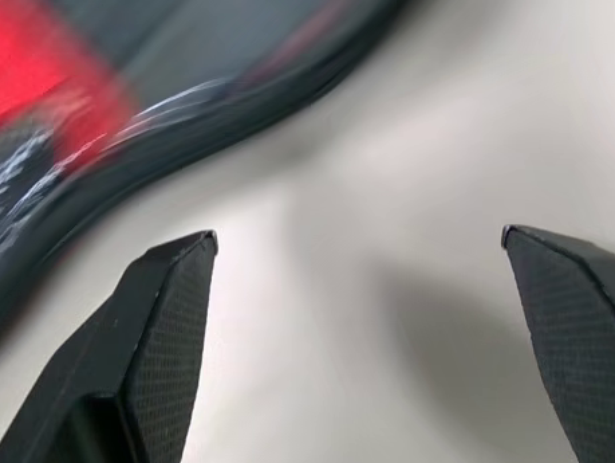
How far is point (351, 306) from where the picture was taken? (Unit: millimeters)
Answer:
I'd estimate 117 mm.
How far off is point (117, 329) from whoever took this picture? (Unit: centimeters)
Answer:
It's 6.8 cm away.
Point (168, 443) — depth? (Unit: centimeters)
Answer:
7.3 cm from the camera.
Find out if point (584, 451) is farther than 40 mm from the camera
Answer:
Yes.
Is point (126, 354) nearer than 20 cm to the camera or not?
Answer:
Yes.
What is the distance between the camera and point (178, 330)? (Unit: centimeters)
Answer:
Roughly 7.9 cm from the viewpoint.
